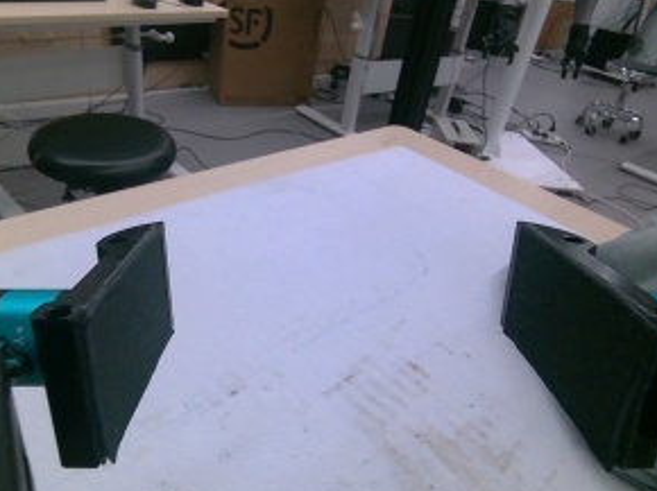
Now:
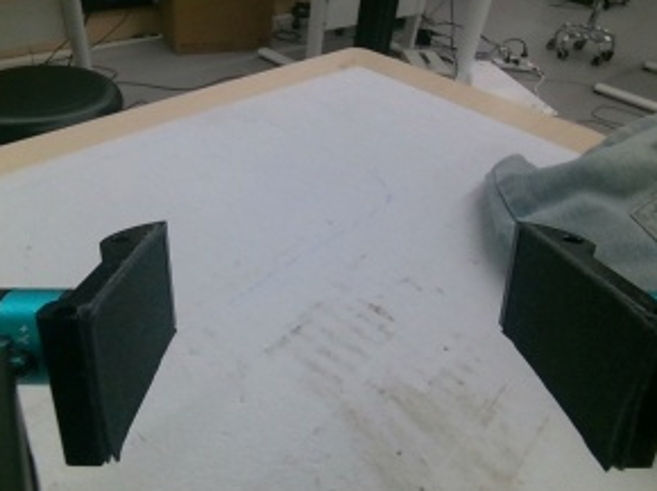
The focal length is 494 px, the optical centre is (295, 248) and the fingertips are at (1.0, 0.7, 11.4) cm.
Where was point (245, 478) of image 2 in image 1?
out of view
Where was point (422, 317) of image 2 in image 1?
[452, 377]
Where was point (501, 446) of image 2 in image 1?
[515, 490]
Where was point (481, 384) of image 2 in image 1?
[500, 438]
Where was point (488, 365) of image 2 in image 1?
[506, 422]
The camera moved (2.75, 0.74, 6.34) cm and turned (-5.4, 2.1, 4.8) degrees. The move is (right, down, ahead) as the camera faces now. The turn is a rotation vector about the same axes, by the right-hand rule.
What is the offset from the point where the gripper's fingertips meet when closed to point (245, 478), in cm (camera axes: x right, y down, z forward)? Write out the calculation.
Same point in image 1: out of view, so can't triangulate
Depth by eye ≈ 20.0 cm
Right of the camera = (x − centre x) × depth / focal length = (245 − 295) × 20.0 / 494 = -2.0 cm
Down from the camera = (y − centre y) × depth / focal length = (478 − 248) × 20.0 / 494 = 9.3 cm
Offset = (right, down, depth) − fingertips = (-2.0, 9.3, 20.0) − (1.0, 0.7, 11.4) = (-3.0, 8.6, 8.6) cm
Between the fingers? no
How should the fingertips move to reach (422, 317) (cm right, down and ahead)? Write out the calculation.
Same point in image 1: (452, 377)
Lens distortion: small
Corrected for the turn = (452, 377) rotated by (5.4, -2.1, -4.8) degrees = (438, 315)
Disparity in x = 438 − 422 = 16 px
Pixels from centre = 438 − 295 = 143 px
Depth = (focal length × move right − pixels from centre × move ahead) / disparity = (494 × 2.75 − 143 × 6.34) / 16 = (1358.5 − 906.62) / 16 = 451.88 / 16 = 28.2 cm
Right of the camera = (x − centre x) × depth / focal length = (422 − 295) × 28.2 / 494 = 7.2 cm
Down from the camera = (y − centre y) × depth / focal length = (317 − 248) × 28.2 / 494 = 3.9 cm
Offset = (right, down, depth) − fingertips = (7.2, 3.9, 28.2) − (1.0, 0.7, 11.4) = (6.2, 3.2, 16.8) cm
Between the fingers? no
